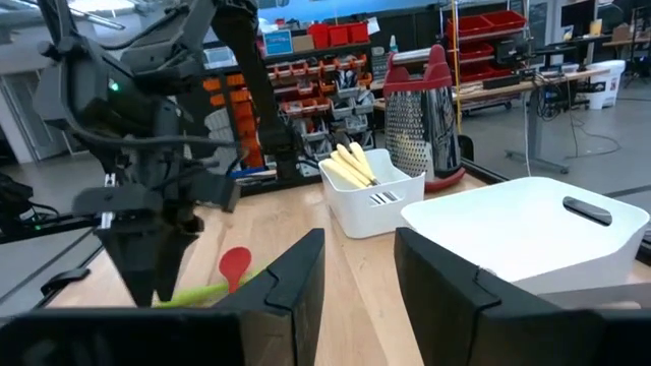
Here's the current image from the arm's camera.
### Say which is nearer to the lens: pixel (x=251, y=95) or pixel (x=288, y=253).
pixel (x=288, y=253)

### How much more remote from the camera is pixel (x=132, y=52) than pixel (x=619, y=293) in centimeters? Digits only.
12.9

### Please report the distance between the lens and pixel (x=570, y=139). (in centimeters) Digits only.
357.6

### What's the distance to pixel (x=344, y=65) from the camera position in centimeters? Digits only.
246.1

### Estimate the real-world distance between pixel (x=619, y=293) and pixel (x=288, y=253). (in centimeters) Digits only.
25.7

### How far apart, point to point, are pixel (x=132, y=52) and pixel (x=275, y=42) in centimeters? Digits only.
207.2

